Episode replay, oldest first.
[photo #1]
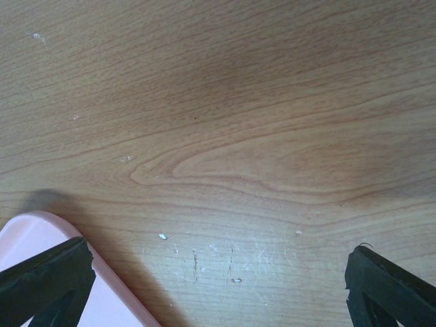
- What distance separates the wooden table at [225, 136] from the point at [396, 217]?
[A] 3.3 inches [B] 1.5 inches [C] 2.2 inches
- A
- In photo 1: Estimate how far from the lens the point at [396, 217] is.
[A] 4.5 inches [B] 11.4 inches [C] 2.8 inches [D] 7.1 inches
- A
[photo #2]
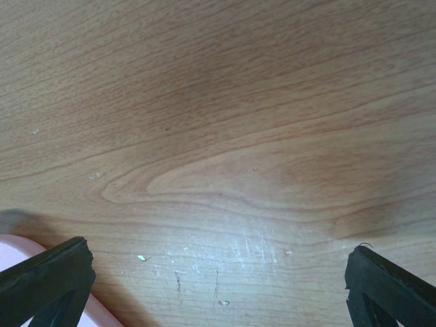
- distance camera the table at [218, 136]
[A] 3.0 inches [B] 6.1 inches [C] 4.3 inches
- C
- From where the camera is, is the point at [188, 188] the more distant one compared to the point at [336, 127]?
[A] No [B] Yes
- B
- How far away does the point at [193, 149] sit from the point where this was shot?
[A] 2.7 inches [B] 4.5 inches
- B
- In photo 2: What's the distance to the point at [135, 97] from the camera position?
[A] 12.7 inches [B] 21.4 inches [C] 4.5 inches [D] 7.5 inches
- C
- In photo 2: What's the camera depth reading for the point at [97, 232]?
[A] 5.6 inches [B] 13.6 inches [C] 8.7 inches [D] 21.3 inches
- A
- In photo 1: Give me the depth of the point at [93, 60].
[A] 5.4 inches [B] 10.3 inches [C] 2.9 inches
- A
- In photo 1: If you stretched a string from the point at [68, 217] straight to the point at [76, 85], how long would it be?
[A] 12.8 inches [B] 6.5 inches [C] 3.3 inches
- C
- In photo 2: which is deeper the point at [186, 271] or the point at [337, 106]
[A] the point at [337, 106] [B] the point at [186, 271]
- B
